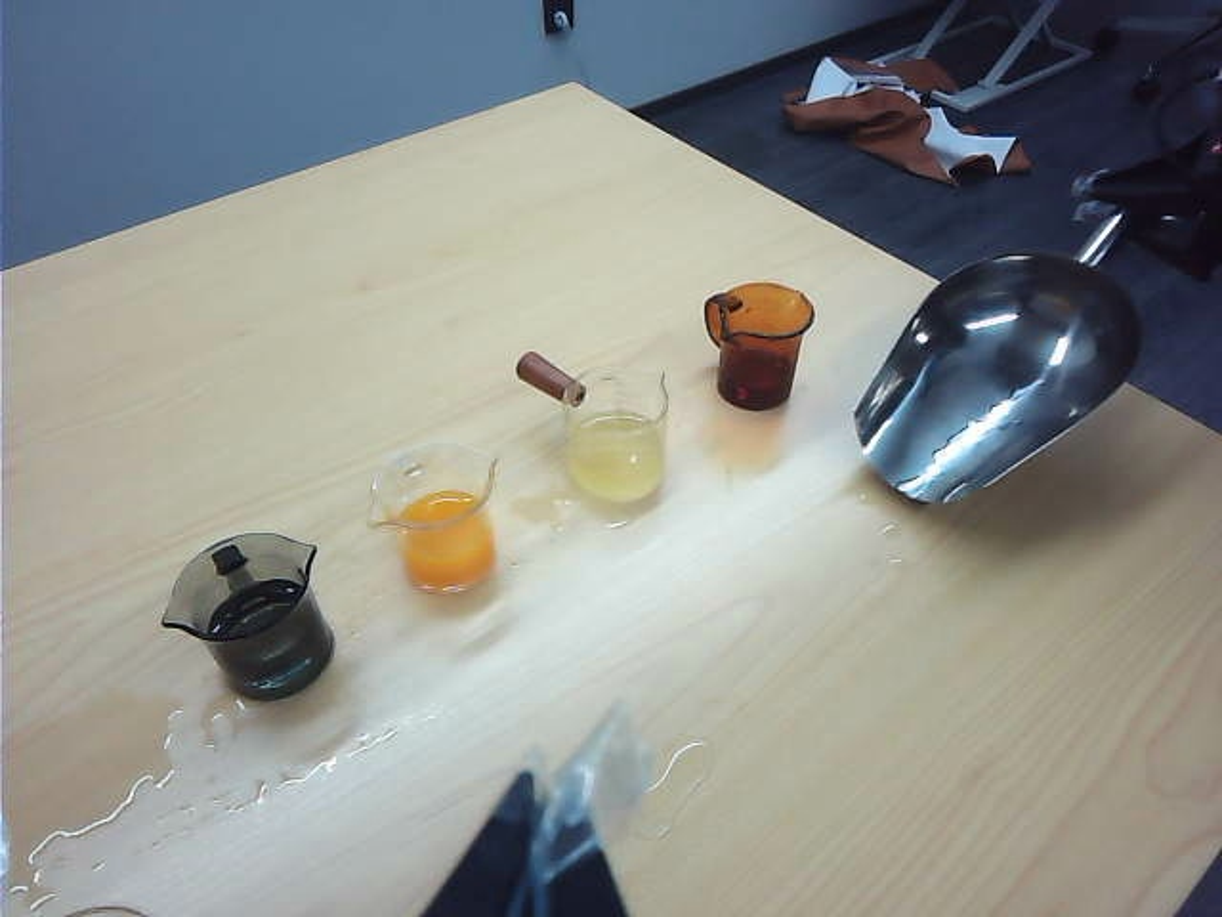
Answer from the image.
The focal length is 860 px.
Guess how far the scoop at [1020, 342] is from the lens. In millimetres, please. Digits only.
500
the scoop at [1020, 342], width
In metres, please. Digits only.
0.170
